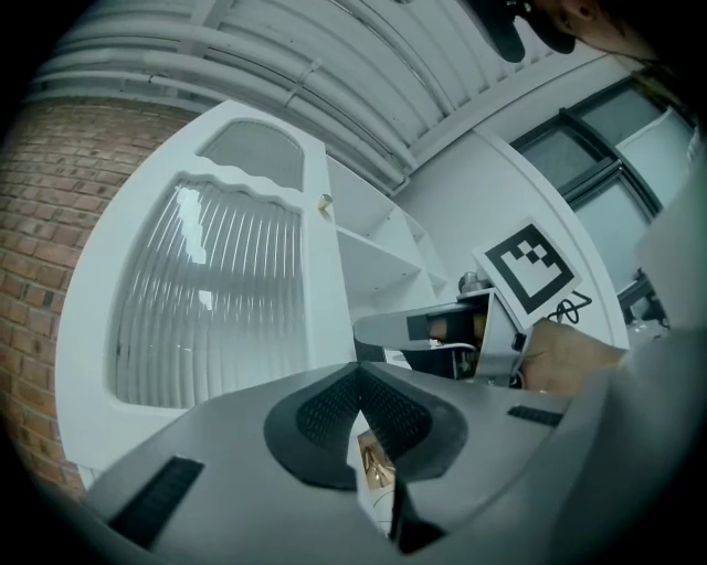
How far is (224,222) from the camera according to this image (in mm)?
155

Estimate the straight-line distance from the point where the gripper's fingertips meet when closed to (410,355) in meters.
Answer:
0.06

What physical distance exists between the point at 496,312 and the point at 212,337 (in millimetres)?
221

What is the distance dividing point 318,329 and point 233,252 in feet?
0.41

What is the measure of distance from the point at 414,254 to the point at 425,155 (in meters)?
1.18

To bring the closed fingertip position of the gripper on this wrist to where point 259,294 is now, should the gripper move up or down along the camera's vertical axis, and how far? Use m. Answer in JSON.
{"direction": "up", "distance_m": 0.040}

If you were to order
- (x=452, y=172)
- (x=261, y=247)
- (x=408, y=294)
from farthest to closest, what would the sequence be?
(x=452, y=172)
(x=408, y=294)
(x=261, y=247)

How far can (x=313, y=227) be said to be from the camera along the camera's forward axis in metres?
0.23

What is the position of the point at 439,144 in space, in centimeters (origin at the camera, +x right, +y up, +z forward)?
(68.1, 112.9, 105.3)

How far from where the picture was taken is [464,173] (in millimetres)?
994

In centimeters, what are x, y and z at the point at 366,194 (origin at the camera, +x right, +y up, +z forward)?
(3.9, 33.0, 59.2)

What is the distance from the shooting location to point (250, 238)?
0.17 metres

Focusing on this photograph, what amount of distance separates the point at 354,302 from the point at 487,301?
1.675 feet

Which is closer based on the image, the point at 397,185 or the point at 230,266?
the point at 230,266

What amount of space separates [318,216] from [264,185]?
93mm

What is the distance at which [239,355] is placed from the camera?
12.4cm

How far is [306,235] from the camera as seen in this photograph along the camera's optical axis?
8.68 inches

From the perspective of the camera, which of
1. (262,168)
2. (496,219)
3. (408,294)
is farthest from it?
(496,219)

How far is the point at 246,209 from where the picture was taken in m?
0.18

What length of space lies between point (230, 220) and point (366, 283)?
0.45 metres

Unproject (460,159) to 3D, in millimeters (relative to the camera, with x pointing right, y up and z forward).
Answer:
(824, 968, 1019)

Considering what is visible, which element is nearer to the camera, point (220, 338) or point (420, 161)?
point (220, 338)

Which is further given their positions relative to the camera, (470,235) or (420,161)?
(420,161)

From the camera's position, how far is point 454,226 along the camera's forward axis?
1031 millimetres

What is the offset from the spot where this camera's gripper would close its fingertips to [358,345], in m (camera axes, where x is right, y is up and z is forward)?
(-0.003, -0.085, 0.232)

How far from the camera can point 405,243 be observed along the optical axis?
61.2 cm

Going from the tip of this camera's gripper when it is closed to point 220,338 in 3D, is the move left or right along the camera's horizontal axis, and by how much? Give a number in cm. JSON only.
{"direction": "left", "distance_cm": 12.7}
